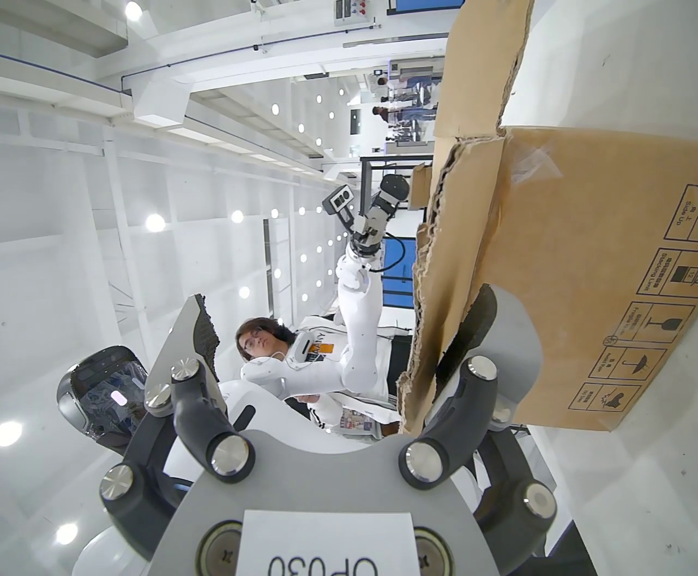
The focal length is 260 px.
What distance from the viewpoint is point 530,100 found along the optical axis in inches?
15.75

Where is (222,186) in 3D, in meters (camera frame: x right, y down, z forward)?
(-1.889, -1.567, 4.325)

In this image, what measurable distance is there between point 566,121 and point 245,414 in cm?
70.1

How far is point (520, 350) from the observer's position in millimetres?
75

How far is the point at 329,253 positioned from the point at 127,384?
21.665 feet

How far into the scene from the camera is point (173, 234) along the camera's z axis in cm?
365.1

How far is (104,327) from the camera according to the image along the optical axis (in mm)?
2923

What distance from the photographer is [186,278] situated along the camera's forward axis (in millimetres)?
3805

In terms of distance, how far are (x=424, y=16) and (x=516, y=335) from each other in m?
4.309

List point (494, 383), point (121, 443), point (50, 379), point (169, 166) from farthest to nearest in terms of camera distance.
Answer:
point (169, 166), point (50, 379), point (121, 443), point (494, 383)

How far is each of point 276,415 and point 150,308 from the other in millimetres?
3723

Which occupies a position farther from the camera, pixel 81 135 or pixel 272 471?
pixel 81 135

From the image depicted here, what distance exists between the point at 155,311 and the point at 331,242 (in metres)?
4.457

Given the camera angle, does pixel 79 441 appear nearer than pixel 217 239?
Yes

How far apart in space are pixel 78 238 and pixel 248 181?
108.69 inches

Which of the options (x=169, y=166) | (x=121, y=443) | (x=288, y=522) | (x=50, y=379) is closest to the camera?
(x=288, y=522)

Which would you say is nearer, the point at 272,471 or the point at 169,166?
the point at 272,471

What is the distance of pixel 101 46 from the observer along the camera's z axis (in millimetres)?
2804

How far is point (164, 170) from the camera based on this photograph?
11.589ft

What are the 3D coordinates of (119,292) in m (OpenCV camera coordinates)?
(-2.665, 0.144, 3.164)

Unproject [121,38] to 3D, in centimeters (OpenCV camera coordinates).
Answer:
(-256.2, -292.1, 281.4)

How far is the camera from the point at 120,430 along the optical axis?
502mm

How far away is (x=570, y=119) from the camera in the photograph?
0.966 feet
